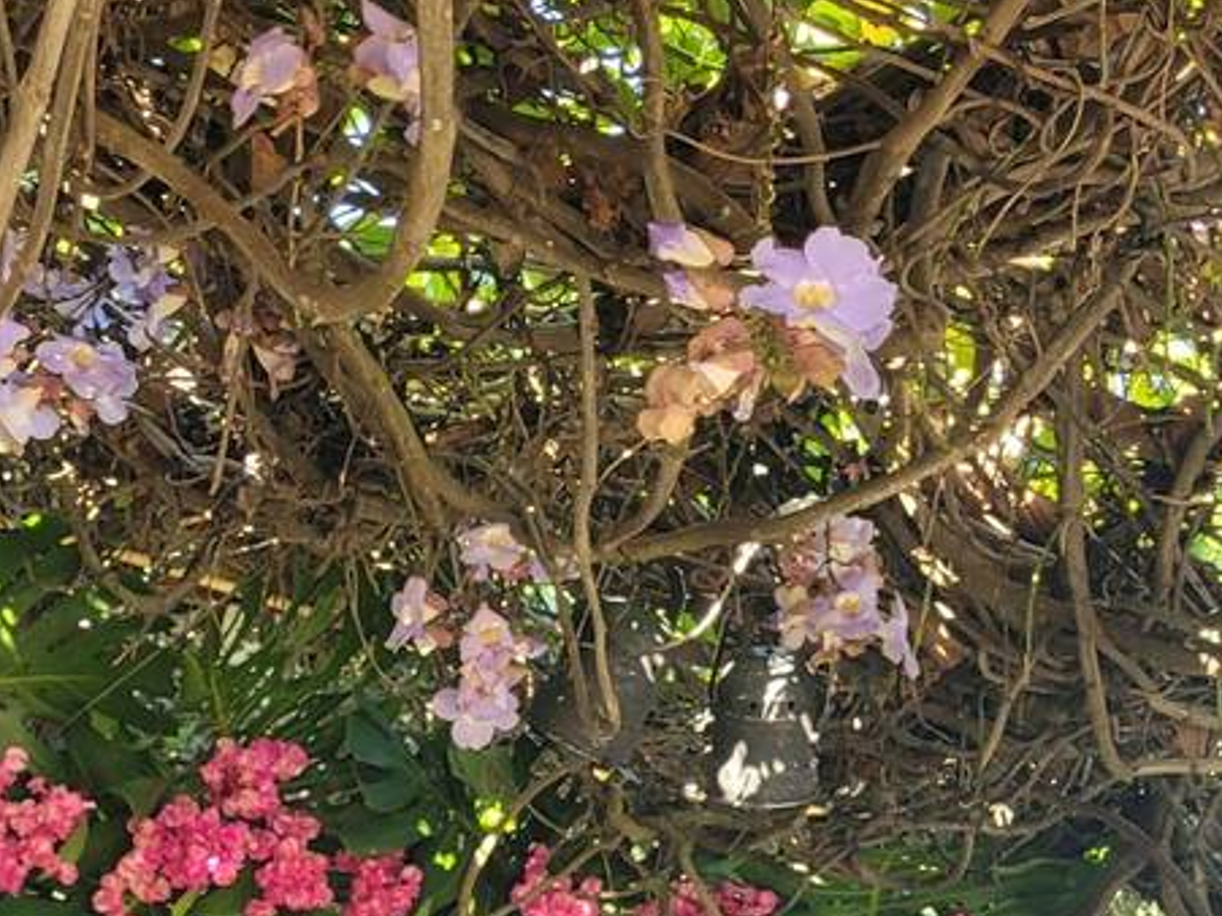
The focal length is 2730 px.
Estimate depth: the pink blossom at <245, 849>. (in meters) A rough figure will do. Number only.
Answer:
3.5
